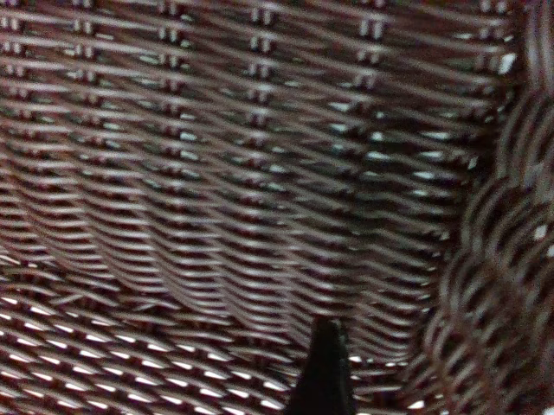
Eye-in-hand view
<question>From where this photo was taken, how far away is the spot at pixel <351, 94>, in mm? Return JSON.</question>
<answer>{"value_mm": 150}</answer>
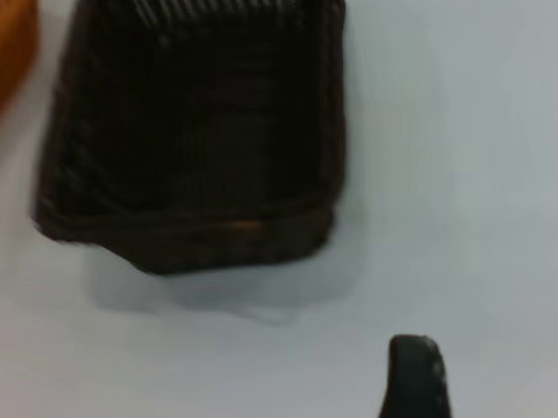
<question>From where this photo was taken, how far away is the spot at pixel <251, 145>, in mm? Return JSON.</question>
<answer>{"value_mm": 592}</answer>
